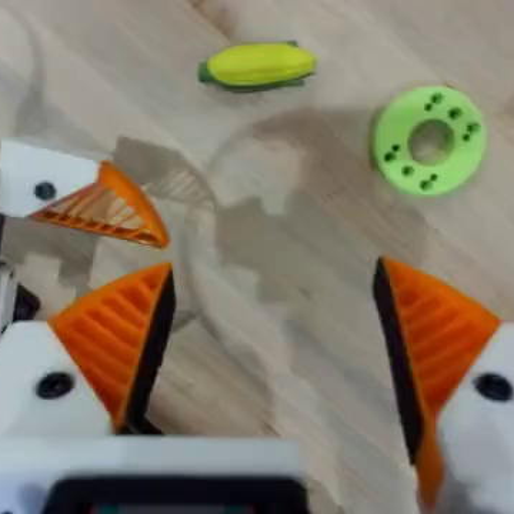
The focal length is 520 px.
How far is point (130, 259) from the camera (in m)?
0.48
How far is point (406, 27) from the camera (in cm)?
42.3
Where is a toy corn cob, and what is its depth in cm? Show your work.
Location: (257, 66)
Opposite edges: (198, 72), (315, 61)
Apparent span = sqrt((315 - 198)^2 + (72 - 61)^2) = 118 px
True span: about 9.3 cm
Distance from the camera = focal length * true span / apparent span = 520 * 9.3 / 118 = 41.0 cm
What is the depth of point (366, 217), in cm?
45.8
